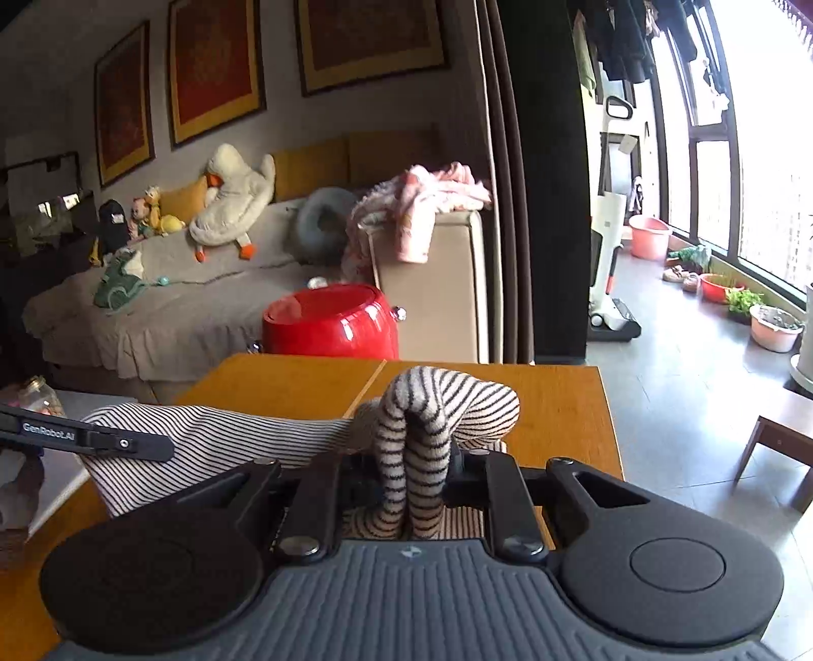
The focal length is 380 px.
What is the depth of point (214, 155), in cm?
162.1
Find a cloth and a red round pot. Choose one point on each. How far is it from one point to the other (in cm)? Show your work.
Cloth: at (432, 412), depth ~ 9.2 cm
Red round pot: at (331, 321), depth ~ 60.0 cm
Gap across the image ~ 14.5 cm
Depth gap = 60.0 - 9.2 = 50.8 cm
Total distance = sqrt(gap across the image**2 + depth gap**2) = sqrt(14.5**2 + 50.8**2) = 52.8 cm
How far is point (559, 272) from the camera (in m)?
1.257
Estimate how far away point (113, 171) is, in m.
1.832
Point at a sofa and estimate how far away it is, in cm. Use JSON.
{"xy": [168, 300], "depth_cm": 136.5}
